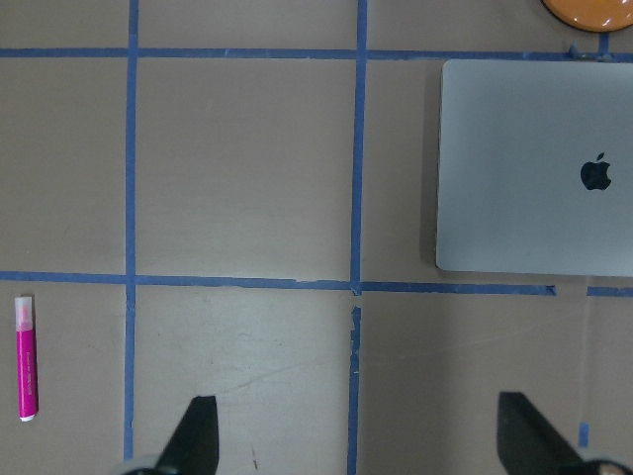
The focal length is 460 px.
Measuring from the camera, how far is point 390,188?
478 millimetres

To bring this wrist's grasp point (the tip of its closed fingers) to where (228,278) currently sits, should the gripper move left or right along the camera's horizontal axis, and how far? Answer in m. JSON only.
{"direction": "left", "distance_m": 0.108}

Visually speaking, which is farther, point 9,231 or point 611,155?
point 9,231

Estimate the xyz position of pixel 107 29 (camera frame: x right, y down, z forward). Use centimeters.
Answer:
(-22.4, -22.3, 48.5)

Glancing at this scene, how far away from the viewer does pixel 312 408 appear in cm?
48.7

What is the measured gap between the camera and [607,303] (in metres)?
0.47

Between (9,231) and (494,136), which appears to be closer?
(494,136)

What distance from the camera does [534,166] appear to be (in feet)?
1.51

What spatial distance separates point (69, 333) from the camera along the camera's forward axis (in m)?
0.50

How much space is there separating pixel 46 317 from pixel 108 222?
4.90 inches

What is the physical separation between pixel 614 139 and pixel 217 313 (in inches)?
17.42

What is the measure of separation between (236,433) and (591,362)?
0.38m

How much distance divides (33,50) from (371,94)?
1.192 ft

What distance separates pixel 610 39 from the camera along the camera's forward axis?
1.525ft

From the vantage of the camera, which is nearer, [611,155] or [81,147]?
[611,155]

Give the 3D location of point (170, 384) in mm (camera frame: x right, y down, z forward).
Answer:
(-160, 156, 493)

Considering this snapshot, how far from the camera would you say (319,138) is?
479 mm

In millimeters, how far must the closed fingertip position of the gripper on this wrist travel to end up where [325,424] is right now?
354

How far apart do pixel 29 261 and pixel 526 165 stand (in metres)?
0.53

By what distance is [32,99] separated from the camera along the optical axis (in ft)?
1.61

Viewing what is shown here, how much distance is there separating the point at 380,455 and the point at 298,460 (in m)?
0.09

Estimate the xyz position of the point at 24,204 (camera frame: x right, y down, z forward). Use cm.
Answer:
(-31.8, -3.8, 49.4)

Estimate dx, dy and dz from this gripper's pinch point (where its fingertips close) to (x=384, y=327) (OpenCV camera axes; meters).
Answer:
(0.056, 0.035, 0.321)

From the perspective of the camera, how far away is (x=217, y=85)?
48.2 centimetres

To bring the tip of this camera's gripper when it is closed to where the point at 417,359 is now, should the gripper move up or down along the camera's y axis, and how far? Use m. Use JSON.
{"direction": "down", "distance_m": 0.069}
